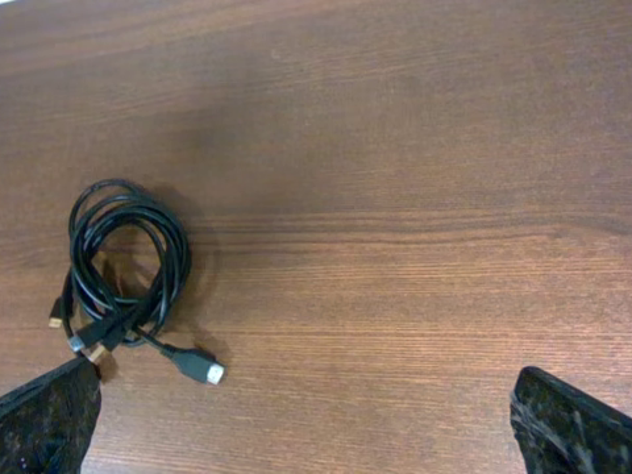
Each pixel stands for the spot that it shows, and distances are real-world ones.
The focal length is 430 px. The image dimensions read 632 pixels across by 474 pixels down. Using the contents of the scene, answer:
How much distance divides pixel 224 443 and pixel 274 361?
0.071 meters

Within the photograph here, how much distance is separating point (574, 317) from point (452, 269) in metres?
0.087

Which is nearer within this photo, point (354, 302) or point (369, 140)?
point (354, 302)

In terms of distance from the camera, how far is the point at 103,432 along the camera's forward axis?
0.348 metres

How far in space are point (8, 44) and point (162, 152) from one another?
35.9cm

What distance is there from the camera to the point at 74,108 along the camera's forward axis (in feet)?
1.648

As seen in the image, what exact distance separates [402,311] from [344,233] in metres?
0.080

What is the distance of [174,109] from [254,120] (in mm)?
100

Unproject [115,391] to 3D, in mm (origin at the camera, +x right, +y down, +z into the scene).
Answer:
(-171, 132, 359)

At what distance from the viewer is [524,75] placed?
0.371 m

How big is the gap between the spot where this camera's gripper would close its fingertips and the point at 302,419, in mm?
242

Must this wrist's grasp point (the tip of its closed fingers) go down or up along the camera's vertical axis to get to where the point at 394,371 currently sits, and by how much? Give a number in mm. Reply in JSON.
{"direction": "down", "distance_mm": 63}

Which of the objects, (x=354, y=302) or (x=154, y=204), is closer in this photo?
(x=354, y=302)

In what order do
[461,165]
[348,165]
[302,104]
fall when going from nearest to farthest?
[461,165] < [348,165] < [302,104]

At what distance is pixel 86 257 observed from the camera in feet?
1.259

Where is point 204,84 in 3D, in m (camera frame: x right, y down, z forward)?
(-0.121, -0.166, 0.462)

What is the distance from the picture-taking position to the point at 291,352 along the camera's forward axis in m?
0.334

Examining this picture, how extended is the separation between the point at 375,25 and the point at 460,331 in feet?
1.020

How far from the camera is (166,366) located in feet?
1.165

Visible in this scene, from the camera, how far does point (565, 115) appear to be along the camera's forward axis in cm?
34.9

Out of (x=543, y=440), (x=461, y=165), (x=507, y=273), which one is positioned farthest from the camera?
(x=461, y=165)

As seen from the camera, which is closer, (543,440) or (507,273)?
(543,440)

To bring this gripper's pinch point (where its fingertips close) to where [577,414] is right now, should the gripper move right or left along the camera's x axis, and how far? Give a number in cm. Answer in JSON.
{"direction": "right", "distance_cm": 4.7}

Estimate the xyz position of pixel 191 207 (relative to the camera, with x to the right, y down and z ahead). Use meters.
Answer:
(-0.119, -0.029, 0.408)

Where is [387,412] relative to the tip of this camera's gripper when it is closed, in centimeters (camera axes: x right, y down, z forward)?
(5.3, 9.0, 20.7)

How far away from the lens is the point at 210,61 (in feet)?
1.554

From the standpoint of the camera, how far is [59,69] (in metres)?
0.536
